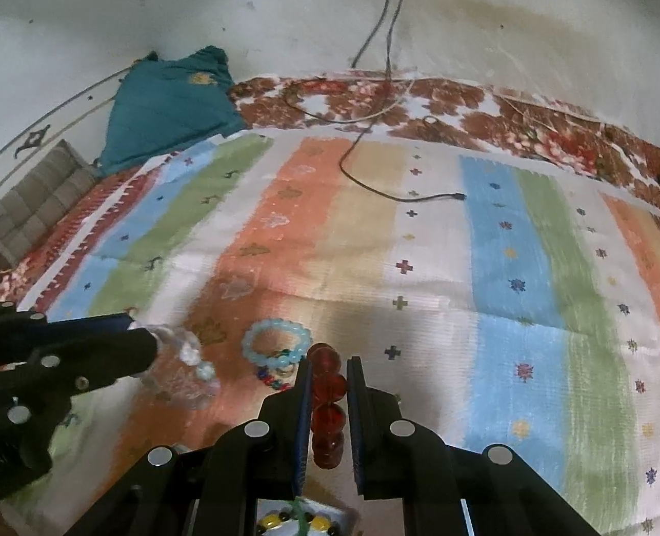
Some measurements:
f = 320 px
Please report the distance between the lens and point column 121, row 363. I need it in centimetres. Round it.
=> 9 centimetres, roughly.
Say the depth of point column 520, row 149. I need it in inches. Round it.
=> 23 inches or so.
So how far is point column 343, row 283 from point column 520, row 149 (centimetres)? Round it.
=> That's roughly 56 centimetres.
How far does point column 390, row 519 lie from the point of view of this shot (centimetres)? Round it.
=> Point column 390, row 519 sits about 18 centimetres away.
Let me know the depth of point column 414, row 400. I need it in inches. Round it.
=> Its depth is about 10 inches.
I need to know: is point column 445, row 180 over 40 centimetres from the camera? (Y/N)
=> Y.
